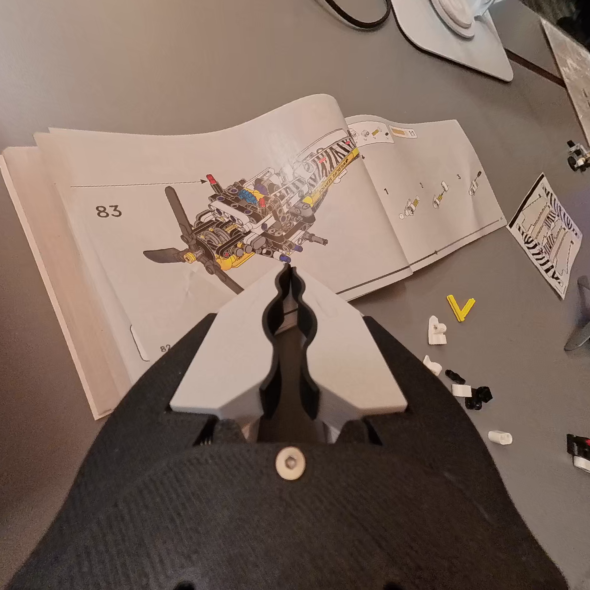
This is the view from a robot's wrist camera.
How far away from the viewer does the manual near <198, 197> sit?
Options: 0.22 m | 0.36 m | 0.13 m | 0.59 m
0.13 m
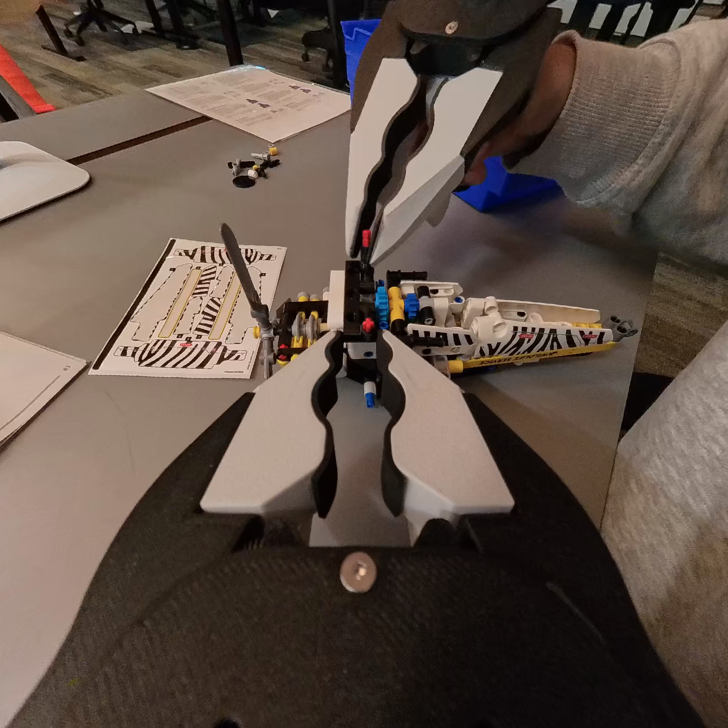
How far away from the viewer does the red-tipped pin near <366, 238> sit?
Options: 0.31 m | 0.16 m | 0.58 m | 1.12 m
0.16 m
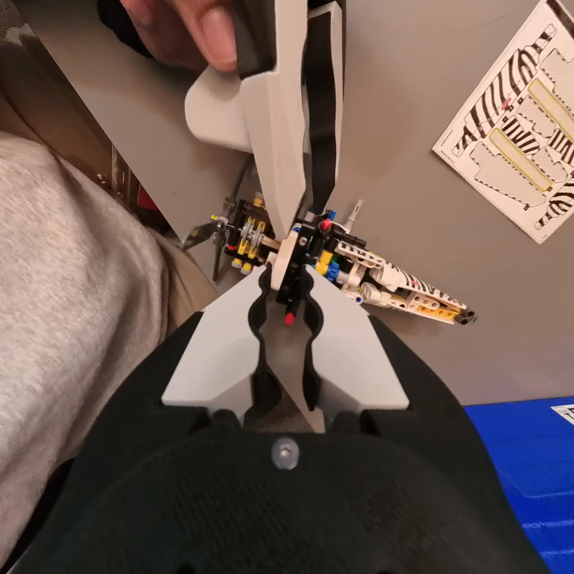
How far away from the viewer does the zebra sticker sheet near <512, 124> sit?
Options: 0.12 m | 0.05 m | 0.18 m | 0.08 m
0.18 m
